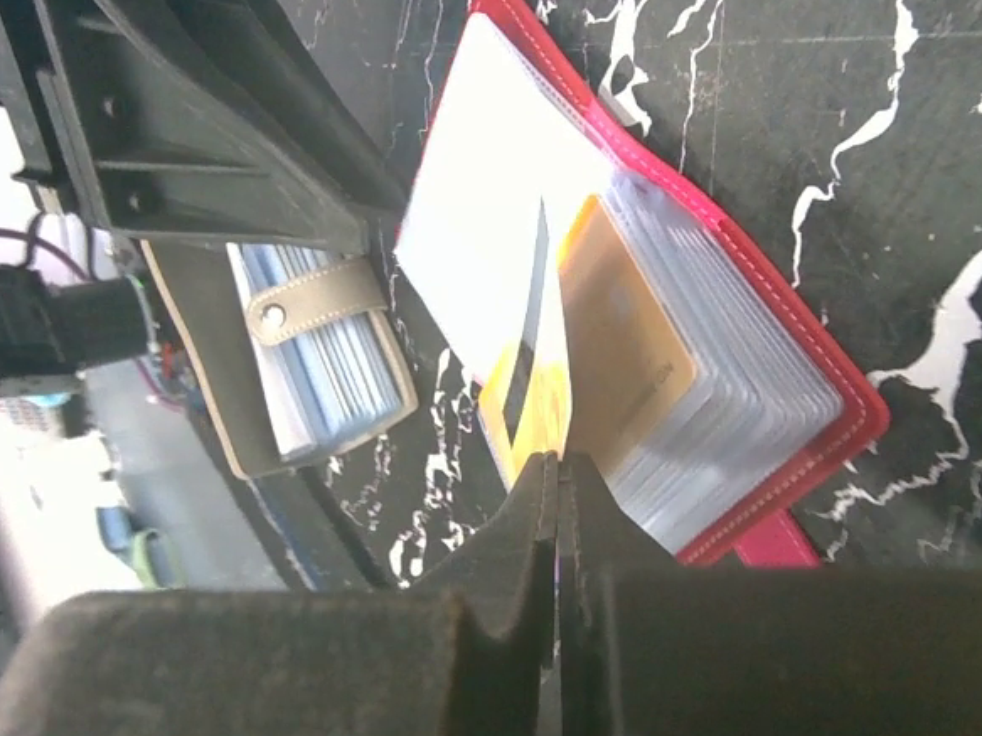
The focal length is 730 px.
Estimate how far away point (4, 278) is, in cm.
47.8
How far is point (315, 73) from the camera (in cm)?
23.9
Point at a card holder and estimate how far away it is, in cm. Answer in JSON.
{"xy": [219, 325], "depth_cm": 29.1}
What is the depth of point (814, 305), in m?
0.157
